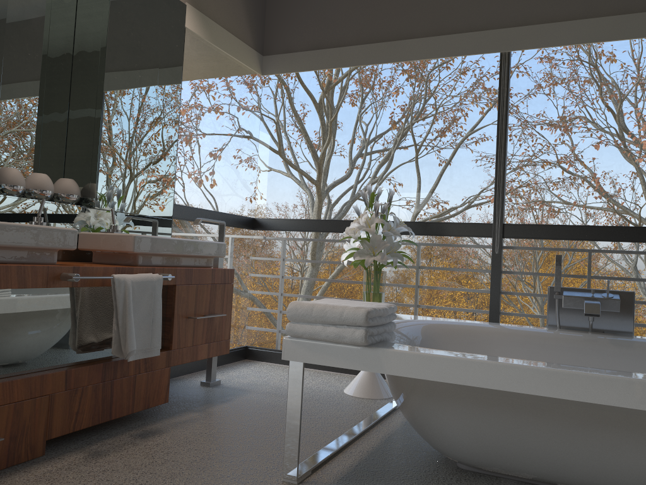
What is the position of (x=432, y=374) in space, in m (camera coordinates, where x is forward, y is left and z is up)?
(1.78, -0.35, -0.44)

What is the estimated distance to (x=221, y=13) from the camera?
3814 mm

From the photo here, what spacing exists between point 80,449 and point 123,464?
0.25 meters

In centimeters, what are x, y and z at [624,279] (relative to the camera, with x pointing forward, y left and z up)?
(607, -327, -46)

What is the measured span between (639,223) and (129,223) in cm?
1328

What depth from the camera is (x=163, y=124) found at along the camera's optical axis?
10.8ft

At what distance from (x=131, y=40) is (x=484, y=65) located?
3974mm

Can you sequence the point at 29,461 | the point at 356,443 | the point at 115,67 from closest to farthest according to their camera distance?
1. the point at 29,461
2. the point at 356,443
3. the point at 115,67

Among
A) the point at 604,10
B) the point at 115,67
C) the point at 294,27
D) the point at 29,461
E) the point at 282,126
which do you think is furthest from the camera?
the point at 282,126

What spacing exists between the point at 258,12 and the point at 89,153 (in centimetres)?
202

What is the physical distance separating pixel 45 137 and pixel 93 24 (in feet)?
2.11

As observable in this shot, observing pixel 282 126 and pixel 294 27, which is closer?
pixel 294 27

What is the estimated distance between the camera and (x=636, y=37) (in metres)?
3.27

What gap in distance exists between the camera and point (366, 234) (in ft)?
11.4

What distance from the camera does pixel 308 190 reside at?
18.7m

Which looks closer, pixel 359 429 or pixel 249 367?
pixel 359 429

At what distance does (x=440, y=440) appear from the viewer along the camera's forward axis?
2120 millimetres

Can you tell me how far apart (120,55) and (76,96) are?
32cm

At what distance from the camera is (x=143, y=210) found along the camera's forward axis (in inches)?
124

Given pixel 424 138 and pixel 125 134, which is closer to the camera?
pixel 125 134

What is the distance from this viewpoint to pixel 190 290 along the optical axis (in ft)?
9.34

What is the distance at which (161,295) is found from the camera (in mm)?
2518

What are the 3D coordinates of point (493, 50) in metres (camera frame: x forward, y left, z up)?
(3.61, -1.10, 1.20)
